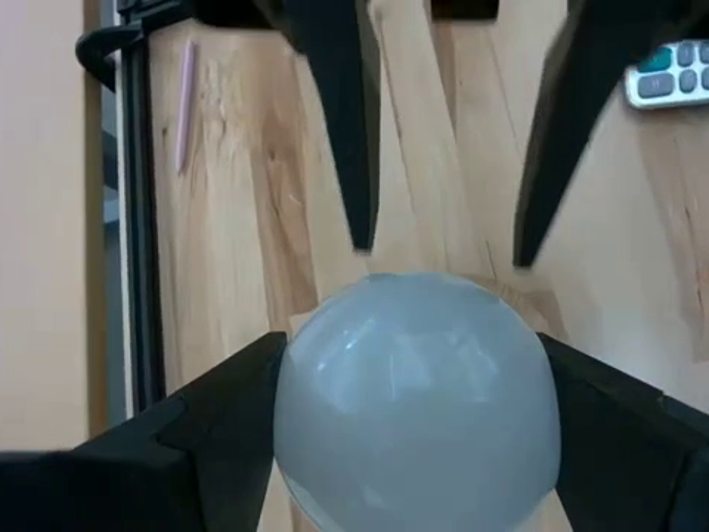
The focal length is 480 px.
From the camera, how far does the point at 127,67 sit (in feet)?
1.582

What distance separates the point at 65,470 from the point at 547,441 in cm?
7.7

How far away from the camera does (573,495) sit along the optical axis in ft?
0.272

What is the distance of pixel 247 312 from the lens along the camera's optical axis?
0.406m

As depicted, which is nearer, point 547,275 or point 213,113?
point 547,275

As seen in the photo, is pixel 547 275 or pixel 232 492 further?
pixel 547 275

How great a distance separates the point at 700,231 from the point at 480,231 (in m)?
0.150

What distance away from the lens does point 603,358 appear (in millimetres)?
327

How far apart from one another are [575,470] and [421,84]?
0.375 meters

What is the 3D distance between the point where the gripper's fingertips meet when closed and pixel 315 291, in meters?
0.287

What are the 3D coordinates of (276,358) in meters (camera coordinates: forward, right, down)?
(0.093, -0.015, 0.018)

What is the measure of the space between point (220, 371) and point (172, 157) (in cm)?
42.5

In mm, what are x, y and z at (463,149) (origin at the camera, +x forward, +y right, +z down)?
(384, 87, -93)

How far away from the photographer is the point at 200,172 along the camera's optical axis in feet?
1.467

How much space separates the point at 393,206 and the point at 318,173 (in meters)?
0.075

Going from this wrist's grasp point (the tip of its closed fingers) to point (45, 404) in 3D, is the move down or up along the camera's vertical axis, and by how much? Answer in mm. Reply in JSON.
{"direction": "down", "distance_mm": 105}

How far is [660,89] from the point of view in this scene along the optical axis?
0.341 metres

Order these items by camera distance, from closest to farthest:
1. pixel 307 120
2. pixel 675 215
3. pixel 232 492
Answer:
pixel 232 492, pixel 675 215, pixel 307 120

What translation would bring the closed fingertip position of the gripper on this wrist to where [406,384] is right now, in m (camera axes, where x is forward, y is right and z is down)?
(-0.021, -0.002, 0.002)

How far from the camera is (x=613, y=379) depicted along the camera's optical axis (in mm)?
78

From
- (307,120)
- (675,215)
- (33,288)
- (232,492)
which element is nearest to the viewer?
(232,492)

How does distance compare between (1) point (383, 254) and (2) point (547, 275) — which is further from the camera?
(1) point (383, 254)

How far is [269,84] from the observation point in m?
0.445

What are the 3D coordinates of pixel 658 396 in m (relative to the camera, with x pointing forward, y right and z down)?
(0.073, 0.047, 0.020)

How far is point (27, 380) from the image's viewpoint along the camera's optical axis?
1.460ft

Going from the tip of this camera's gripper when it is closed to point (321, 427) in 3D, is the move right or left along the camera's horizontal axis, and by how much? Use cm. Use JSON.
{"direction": "left", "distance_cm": 1.8}

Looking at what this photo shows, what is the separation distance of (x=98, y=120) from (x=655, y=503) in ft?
1.875
